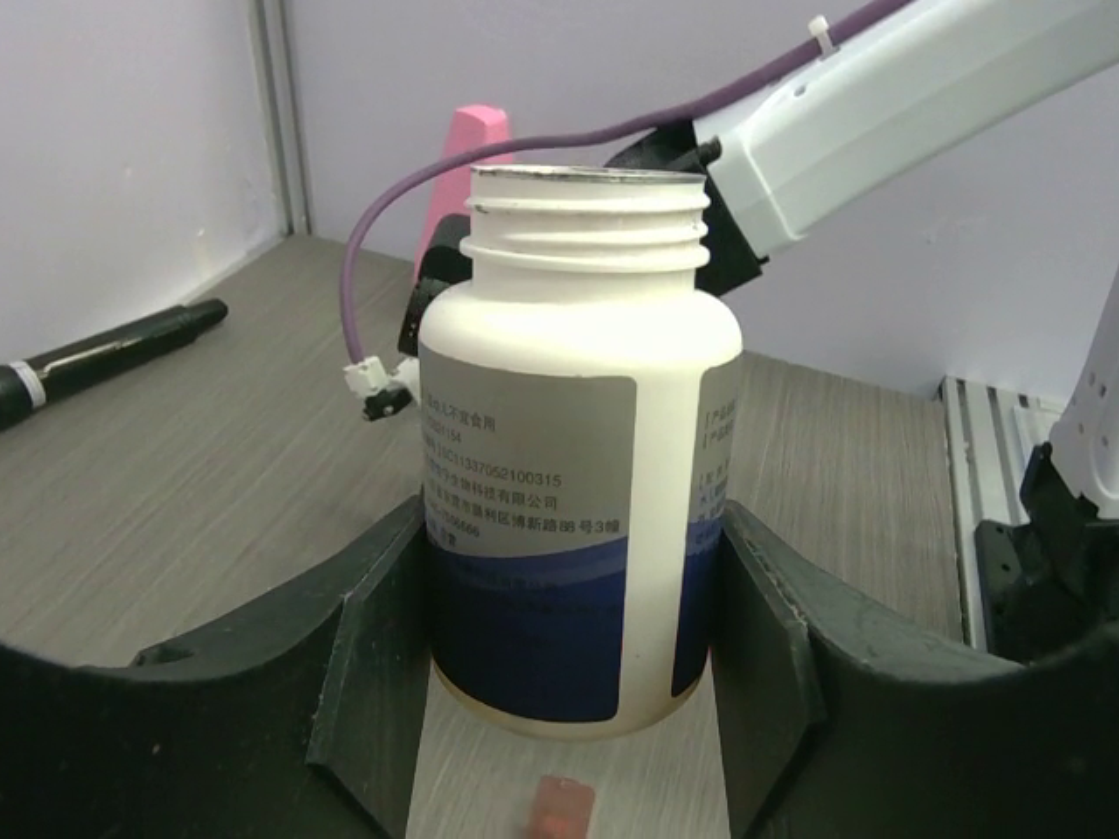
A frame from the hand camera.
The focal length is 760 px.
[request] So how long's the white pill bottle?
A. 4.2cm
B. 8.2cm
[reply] B.
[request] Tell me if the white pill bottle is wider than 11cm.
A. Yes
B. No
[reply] B.
